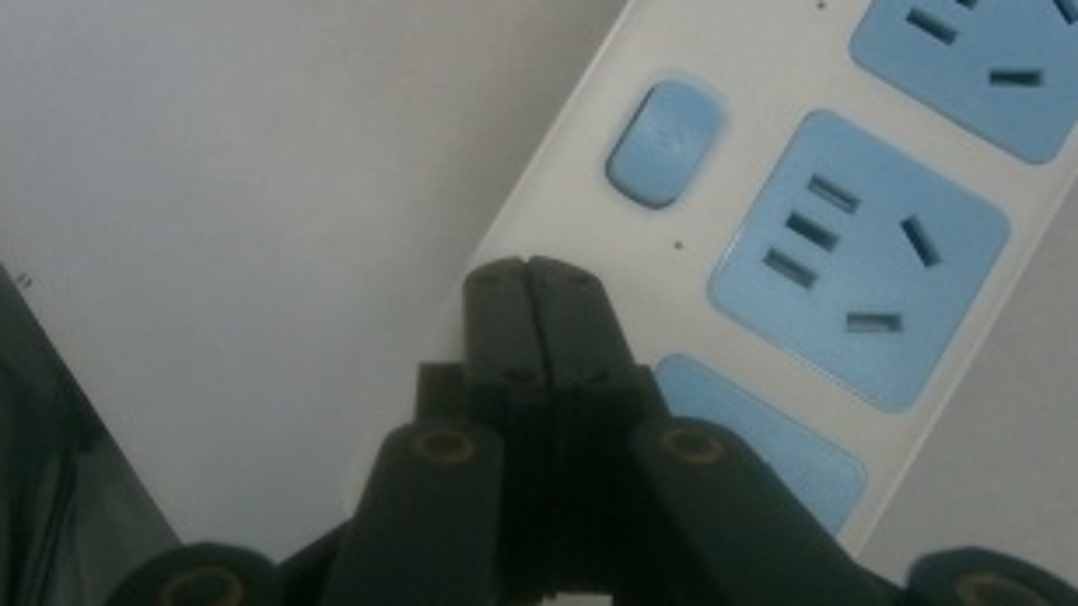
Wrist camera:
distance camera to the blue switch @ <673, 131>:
11.0 centimeters
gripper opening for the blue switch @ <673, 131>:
1.1 centimeters
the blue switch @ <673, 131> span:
1.8 centimeters
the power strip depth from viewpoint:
11.1 centimeters
